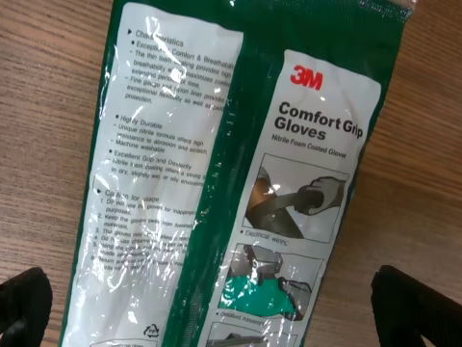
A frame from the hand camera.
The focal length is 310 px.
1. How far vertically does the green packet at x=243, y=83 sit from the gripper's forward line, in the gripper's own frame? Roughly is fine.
up: 47 millimetres
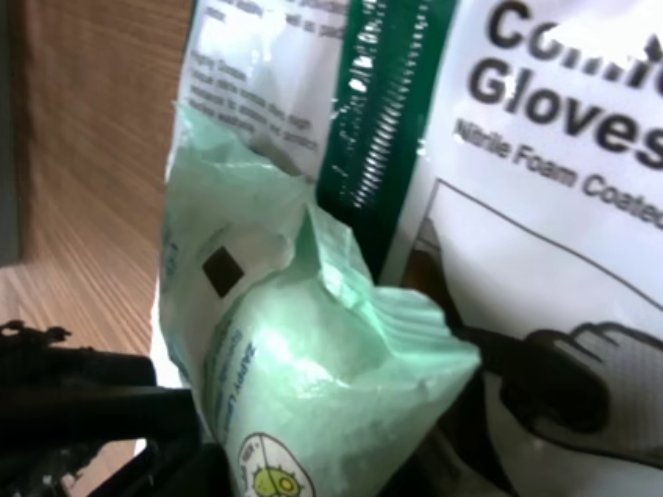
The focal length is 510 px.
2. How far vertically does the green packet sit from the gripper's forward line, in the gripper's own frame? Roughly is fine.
up: 37 millimetres
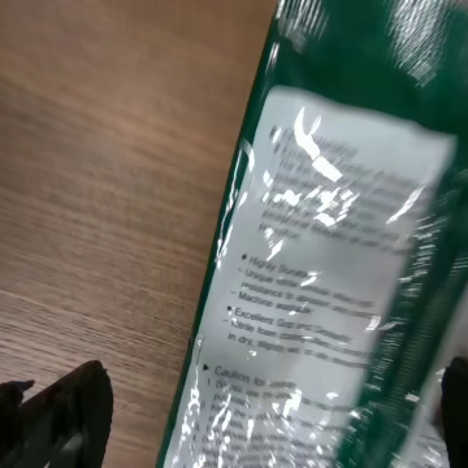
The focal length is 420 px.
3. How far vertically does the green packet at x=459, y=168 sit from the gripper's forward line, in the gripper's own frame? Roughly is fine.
up: 37 millimetres
